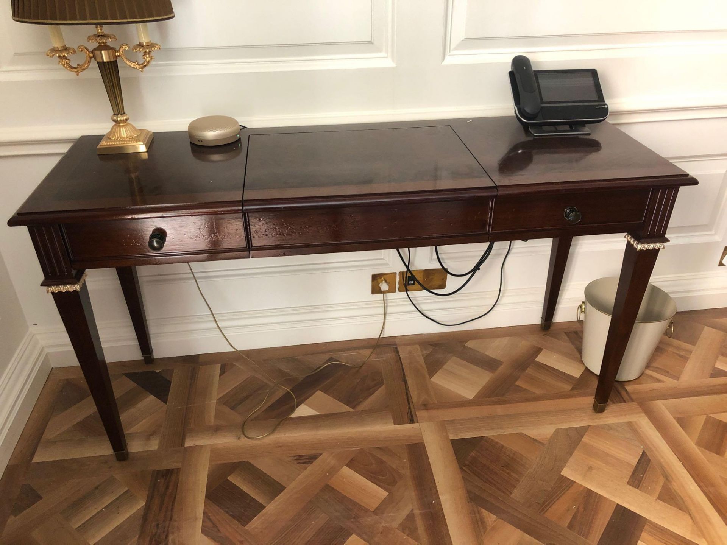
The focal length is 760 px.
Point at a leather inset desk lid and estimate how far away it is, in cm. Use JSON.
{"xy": [360, 163], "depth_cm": 181.4}
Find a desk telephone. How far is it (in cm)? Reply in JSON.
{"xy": [556, 99], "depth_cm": 196.2}
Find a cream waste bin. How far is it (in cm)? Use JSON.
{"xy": [640, 334], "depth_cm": 214.6}
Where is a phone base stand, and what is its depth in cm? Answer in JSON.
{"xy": [558, 130], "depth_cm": 196.1}
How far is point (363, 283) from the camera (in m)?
2.300
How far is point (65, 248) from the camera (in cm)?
168.4
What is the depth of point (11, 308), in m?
2.149
